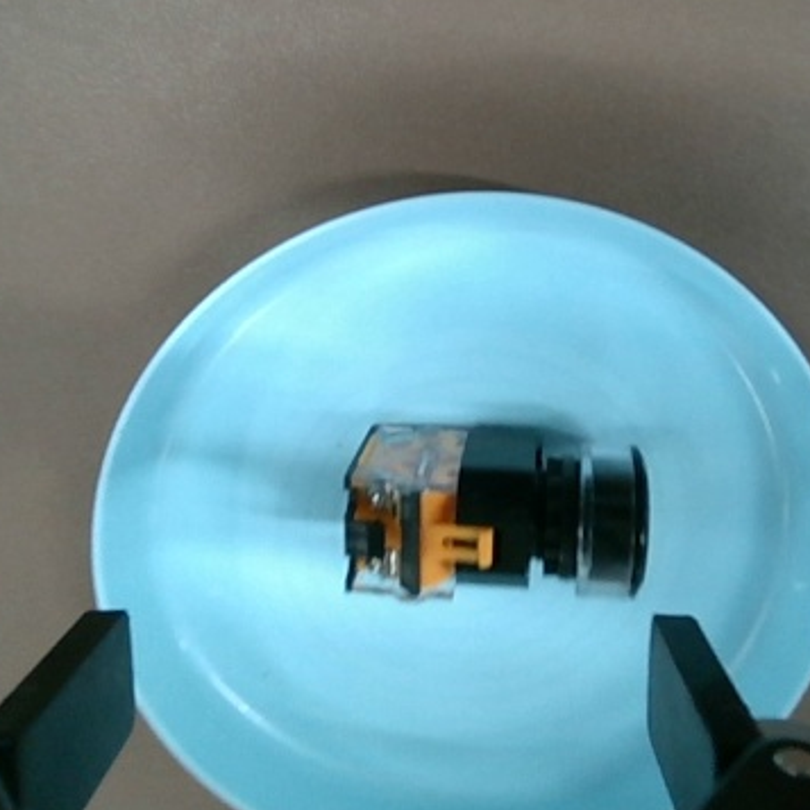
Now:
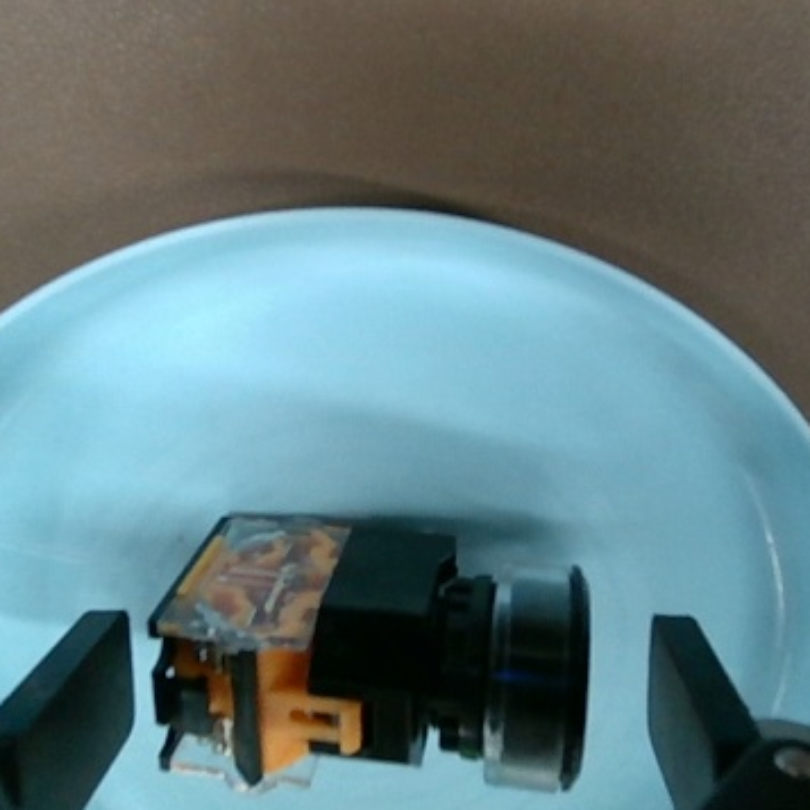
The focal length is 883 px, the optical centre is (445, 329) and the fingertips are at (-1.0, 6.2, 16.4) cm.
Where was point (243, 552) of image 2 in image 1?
[392, 445]
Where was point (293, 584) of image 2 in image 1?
[434, 460]
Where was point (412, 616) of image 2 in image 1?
[524, 473]
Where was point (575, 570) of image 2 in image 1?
[633, 448]
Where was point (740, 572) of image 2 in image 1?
[749, 462]
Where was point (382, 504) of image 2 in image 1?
[486, 414]
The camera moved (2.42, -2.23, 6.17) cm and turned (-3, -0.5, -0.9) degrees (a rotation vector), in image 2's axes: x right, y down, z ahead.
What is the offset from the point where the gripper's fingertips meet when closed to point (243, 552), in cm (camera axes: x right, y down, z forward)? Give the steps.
Match in image 1: (392, 445)
Lens distortion: small
With the camera's turn undone = (392, 445) rotated by (3, 0.5, 0.9) degrees = (399, 397)
Parallax in x = 399 − 243 = 156 px
Pixels from centre = 399 − 445 = -46 px
Depth = (focal length × move right − pixels from centre × move ahead) / parallax = (883 × 2.42 − (-46) × 6.17) / 156 = (2136.86 − (-283.82)) / 156 = 2420.68 / 156 = 15.5 cm
Right of the camera = (x − centre x) × depth / focal length = (243 − 445) × 15.5 / 883 = -3.5 cm
Down from the camera = (y − centre y) × depth / focal length = (552 − 329) × 15.5 / 883 = 3.9 cm
Offset = (right, down, depth) − fingertips = (-3.5, 3.9, 15.5) − (-1.0, 6.2, 16.4) = (-2.5, -2.3, -0.9) cm
Between the fingers? no
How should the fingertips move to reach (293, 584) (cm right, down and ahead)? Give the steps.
Match in image 1: (434, 460)
Lens distortion: small
With the camera's turn undone = (434, 460) rotated by (3, 0.5, 0.9) degrees = (440, 413)
Parallax in y = 413 − 584 = -171 px
Pixels from centre = 413 − 329 = 84 px
Depth = (focal length × move down − pixels from centre × move ahead) / parallax = (883 × (-2.23) − 84 × 6.17) / (-171) = (-1969.09 − 518.28) / (-171) = -2487.37 / (-171) = 14.5 cm
Right of the camera = (x − centre x) × depth / focal length = (293 − 445) × 14.5 / 883 = -2.5 cm
Down from the camera = (y − centre y) × depth / focal length = (584 − 329) × 14.5 / 883 = 4.2 cm
Offset = (right, down, depth) − fingertips = (-2.5, 4.2, 14.5) − (-1.0, 6.2, 16.4) = (-1.5, -2.0, -1.9) cm
Between the fingers? no
